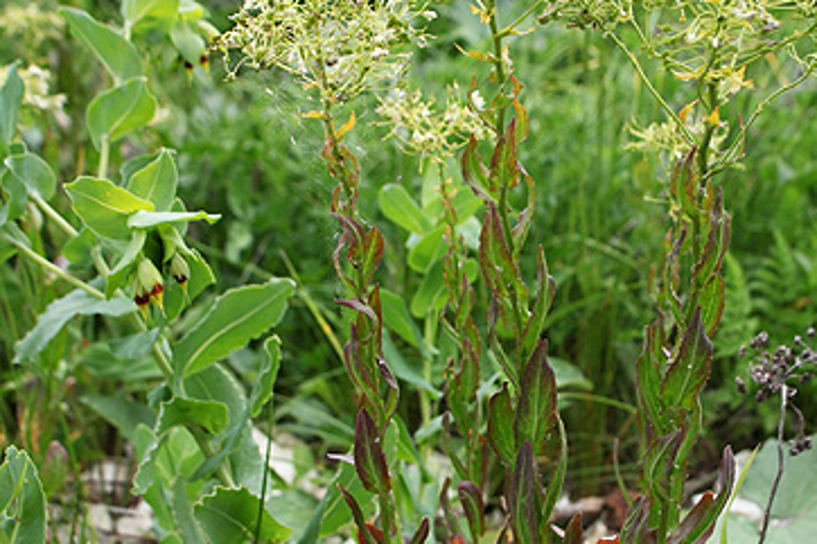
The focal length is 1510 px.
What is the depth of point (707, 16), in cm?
43.3
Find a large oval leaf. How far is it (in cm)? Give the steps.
Location: (231, 323)
Edges: (174, 366), (294, 283)
Size in the image = √((294 - 174)² + (366 - 283)²) = 146 px
True size ≈ 5.1 cm
Distance from the camera = focal length · true size / size in the image = 1510 · 5.1 / 146 = 52.7 cm
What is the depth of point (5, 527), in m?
0.490
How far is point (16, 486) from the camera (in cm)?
47.7
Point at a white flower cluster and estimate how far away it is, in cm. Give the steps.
Location: (328, 28)
Edges: (240, 12), (420, 44)
Size in the image = √((420 - 240)² + (44 - 12)²) = 183 px
True size ≈ 5.4 cm
Distance from the camera = focal length · true size / size in the image = 1510 · 5.4 / 183 = 44.6 cm
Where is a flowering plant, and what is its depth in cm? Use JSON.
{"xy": [504, 434], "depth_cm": 47.8}
